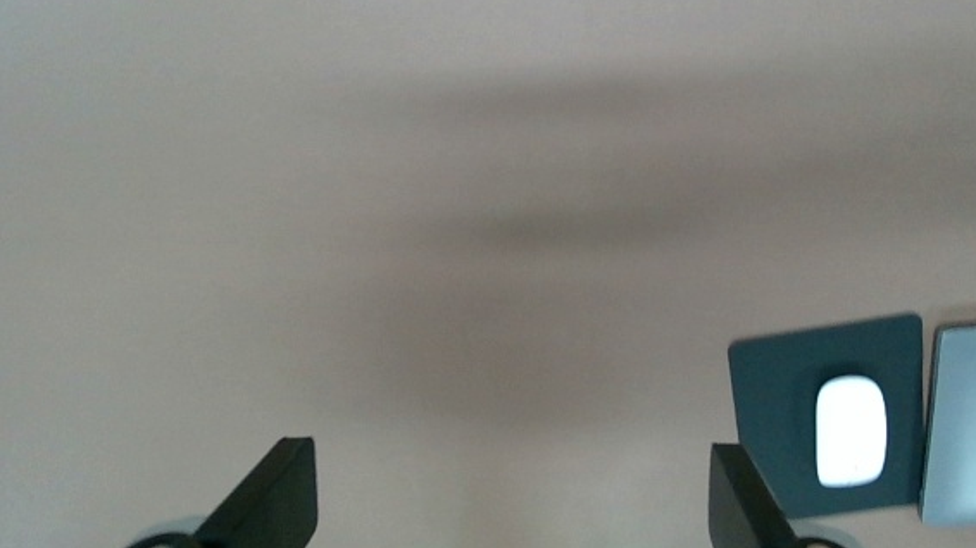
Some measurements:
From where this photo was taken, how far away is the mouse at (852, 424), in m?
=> That's 0.574 metres.
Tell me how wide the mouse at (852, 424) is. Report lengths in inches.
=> Looks like 2.4 inches.
